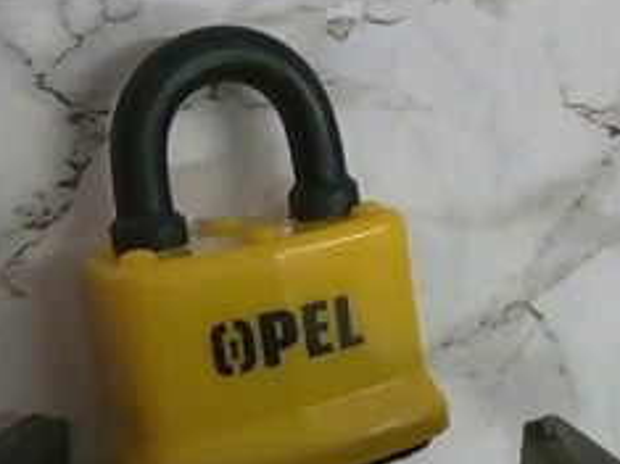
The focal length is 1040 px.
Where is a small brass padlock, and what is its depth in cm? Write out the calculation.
Pixel: (259, 341)
Edge pixels: (109, 394), (427, 372)
Span in pixels = √((427 - 109)² + (394 - 372)²) = 319 px
True span ≈ 4.5 cm
Depth = focal length · true span / span in pixels = 1040 · 4.5 / 319 = 14.7 cm
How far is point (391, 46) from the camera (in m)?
0.169
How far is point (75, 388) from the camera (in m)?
0.154
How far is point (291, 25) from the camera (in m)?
0.159
